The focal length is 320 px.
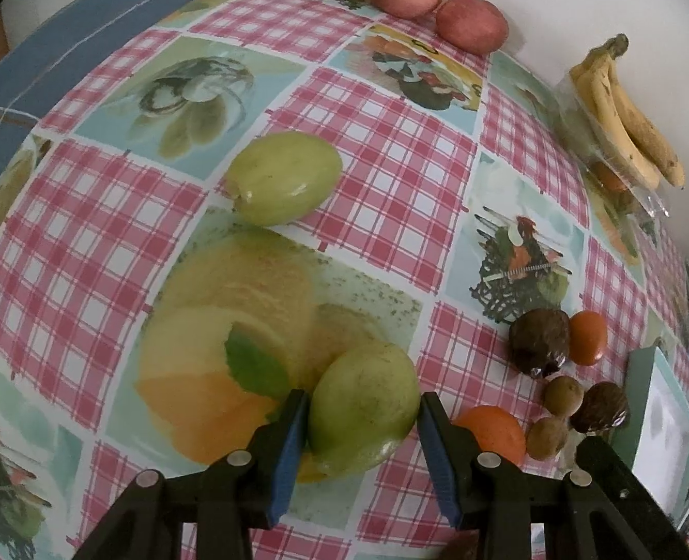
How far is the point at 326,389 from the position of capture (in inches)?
4.11

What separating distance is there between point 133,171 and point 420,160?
16.2 cm

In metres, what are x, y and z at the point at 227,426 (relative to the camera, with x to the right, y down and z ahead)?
(-0.048, 0.057, 0.111)

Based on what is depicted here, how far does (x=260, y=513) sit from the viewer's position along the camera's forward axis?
57 millimetres

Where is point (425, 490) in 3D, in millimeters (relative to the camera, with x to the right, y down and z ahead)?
(38, 98, 122)

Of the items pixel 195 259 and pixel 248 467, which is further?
pixel 195 259

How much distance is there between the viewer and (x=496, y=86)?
0.819 ft

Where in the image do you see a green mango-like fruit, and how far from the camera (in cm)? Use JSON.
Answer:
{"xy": [359, 417], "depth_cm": 9.7}

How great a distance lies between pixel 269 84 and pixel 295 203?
0.109 meters

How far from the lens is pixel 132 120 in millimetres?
139

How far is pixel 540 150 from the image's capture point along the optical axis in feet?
0.735

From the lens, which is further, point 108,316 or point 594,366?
point 594,366

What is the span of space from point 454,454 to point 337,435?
1.58 inches

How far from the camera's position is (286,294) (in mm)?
135

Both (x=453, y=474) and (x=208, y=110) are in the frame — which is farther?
(x=208, y=110)

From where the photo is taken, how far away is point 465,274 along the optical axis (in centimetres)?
16.3

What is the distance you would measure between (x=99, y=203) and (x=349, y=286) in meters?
0.135

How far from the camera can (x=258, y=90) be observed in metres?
0.166
